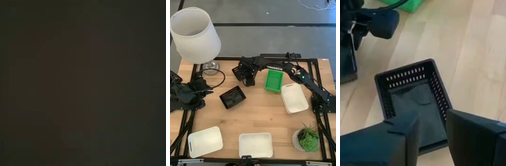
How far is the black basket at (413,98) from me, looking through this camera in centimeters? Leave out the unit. 42.0
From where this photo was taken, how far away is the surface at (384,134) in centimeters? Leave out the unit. 6.2
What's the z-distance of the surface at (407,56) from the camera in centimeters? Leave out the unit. 47.3
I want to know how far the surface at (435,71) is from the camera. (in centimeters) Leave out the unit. 39.0
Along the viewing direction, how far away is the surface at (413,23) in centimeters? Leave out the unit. 51.2
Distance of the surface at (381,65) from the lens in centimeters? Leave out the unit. 46.5
